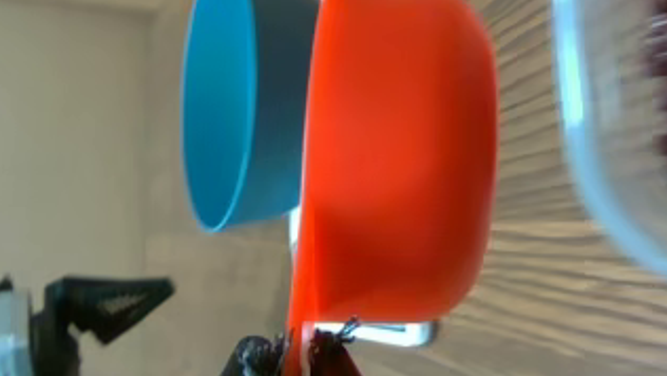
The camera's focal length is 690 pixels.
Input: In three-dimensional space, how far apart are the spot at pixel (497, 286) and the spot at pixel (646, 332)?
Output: about 3.3 in
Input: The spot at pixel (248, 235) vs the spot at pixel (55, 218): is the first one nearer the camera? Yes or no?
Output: yes
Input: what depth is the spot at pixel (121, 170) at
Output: about 43.6 in
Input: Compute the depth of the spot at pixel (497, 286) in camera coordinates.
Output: about 13.1 in
